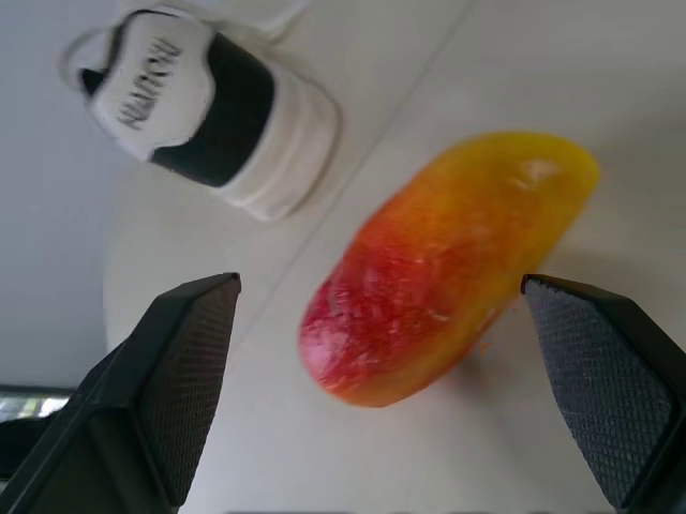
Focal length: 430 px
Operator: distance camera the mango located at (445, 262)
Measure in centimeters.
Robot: Approximately 11.4 cm
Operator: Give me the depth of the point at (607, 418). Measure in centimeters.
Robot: Approximately 7.1 cm
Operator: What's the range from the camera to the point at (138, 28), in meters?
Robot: Approximately 0.184 m
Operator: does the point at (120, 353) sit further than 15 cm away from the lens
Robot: No
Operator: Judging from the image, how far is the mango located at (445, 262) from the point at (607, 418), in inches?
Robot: Approximately 2.1 in
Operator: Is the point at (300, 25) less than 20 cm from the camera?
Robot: No
